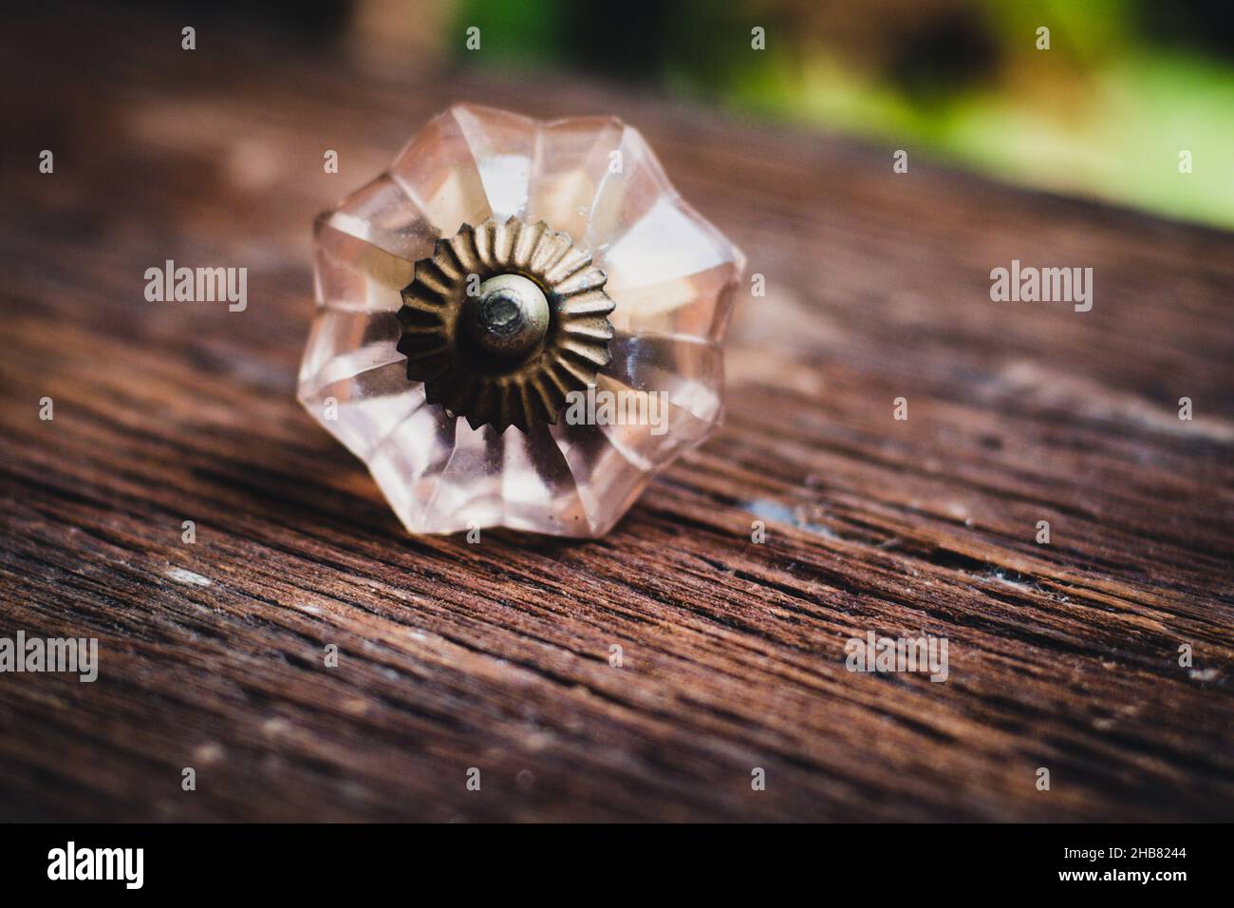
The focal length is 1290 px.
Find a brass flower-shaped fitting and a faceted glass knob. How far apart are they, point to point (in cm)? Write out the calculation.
Brass flower-shaped fitting: pixel (505, 324), depth ≈ 11.4 cm
Faceted glass knob: pixel (516, 324), depth ≈ 11.5 cm
Offset across the image ≈ 0.1 cm
Depth offset = 11.5 - 11.4 = 0.1 cm
Straight-line distance = √(offset across the image² + depth offset²) = √(0.1² + 0.1²) = 0.1 cm
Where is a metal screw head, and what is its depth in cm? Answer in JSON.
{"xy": [507, 315], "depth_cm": 11.4}
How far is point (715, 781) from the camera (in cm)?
10.1
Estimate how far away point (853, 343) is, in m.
0.17
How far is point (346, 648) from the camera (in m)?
0.11
